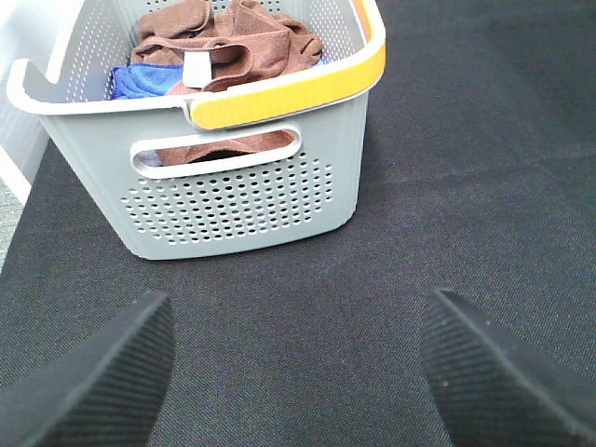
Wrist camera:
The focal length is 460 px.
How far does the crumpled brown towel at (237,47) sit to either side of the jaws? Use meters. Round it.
0.05 m left.
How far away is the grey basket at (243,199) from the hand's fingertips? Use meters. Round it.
0.26 m.
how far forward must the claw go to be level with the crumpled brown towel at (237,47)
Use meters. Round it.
0.39 m.
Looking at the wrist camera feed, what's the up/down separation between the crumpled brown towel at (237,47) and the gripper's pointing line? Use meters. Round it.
0.05 m up.
